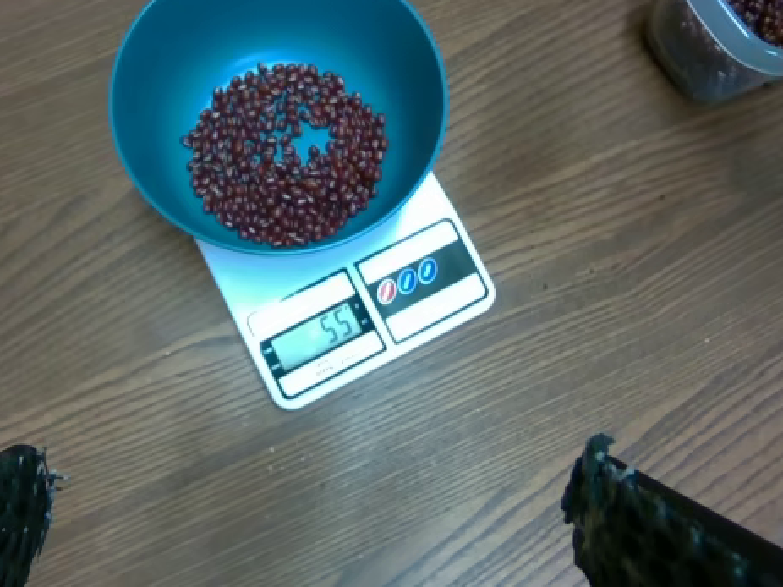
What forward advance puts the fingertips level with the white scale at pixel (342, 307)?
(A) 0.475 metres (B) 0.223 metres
B
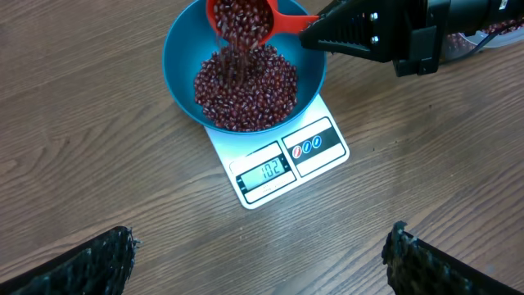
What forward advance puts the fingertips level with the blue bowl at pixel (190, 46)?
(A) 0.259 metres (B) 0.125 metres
A
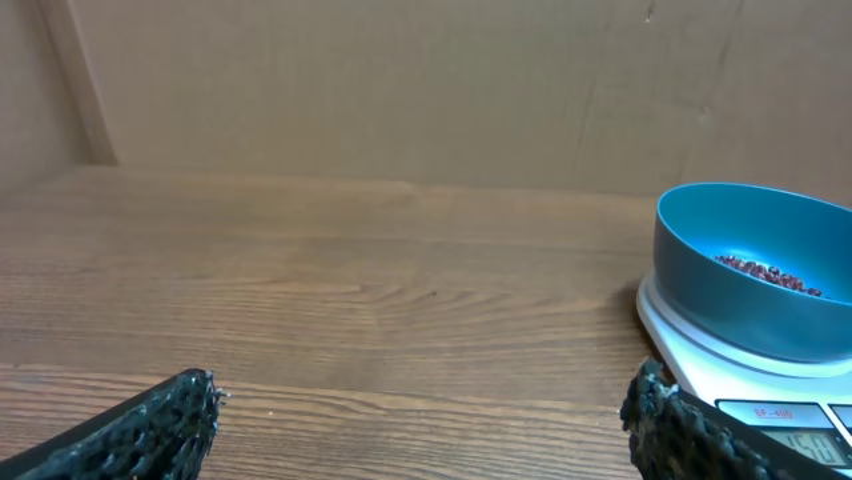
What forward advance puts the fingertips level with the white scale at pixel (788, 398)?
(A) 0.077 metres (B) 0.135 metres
B
